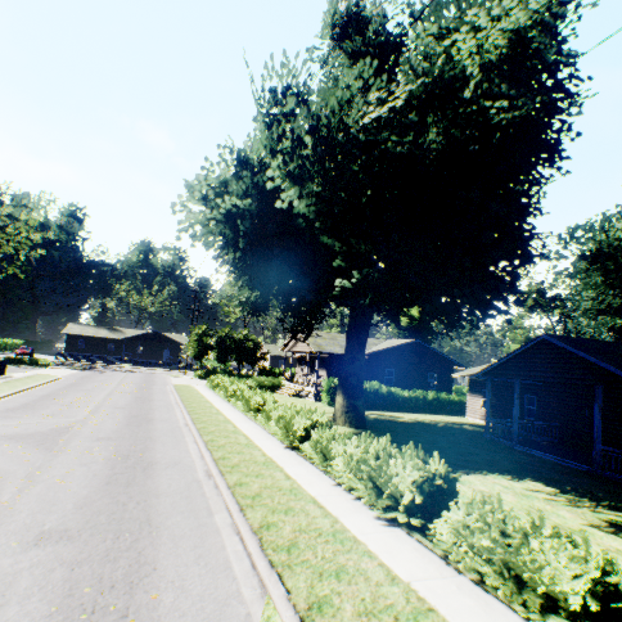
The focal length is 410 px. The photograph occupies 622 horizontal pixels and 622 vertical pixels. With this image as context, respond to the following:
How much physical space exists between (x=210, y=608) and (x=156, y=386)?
1330 inches

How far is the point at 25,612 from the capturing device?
4.96 m

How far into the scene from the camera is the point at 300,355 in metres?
56.5

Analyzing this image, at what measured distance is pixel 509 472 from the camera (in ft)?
49.9

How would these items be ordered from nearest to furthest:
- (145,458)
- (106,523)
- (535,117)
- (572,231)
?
(106,523)
(145,458)
(535,117)
(572,231)

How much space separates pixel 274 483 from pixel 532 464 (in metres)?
12.4

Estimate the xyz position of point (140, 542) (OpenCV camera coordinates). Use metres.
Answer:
(-2.90, 3.98, 7.00)

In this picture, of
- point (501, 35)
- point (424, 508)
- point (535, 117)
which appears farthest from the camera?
point (535, 117)

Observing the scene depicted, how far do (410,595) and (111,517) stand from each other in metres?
5.70

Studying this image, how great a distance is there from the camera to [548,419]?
25500 millimetres

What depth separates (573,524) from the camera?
32.6 ft

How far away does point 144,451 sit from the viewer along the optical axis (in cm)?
1320

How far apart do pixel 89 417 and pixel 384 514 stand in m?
14.9

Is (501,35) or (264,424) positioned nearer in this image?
(501,35)

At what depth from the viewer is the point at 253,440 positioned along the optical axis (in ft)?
53.2

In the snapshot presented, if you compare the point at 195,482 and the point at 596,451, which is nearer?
the point at 195,482

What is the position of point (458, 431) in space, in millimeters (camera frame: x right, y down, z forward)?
(9388, 7694, 25768)

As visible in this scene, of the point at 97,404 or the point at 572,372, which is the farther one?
the point at 97,404

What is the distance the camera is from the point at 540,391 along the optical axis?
26476 millimetres

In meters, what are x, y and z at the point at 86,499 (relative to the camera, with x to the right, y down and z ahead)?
(-4.74, 4.01, 8.73)

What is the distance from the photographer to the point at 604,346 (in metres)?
18.9

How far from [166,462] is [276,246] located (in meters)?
10.4

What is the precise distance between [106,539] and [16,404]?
55.2 ft
